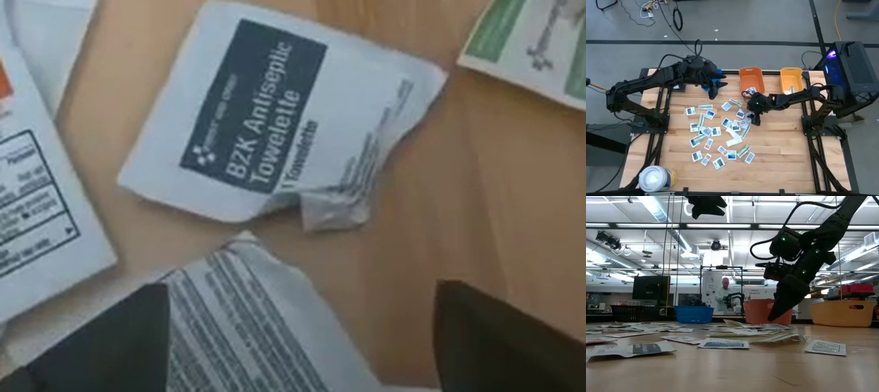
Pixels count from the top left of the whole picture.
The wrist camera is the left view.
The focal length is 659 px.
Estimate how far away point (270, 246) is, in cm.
13.1
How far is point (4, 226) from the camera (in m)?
0.127
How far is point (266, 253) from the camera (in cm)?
12.6
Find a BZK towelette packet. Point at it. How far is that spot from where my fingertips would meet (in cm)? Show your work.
Where the fingertips would meet: pixel (310, 308), depth: about 10.9 cm
BZK towelette packet: pixel (282, 112), depth: about 13.4 cm
Ahead = object depth - fingertip depth = 13.4 - 10.9 = 2.5 cm
Right of the fingertips: about -0.3 cm
Down from the fingertips: about -3.5 cm
Straight-line distance = sqrt(ahead^2 + right^2 + down^2) = sqrt(2.5^2 + (-0.3)^2 + (-3.5)^2) = 4.3 cm
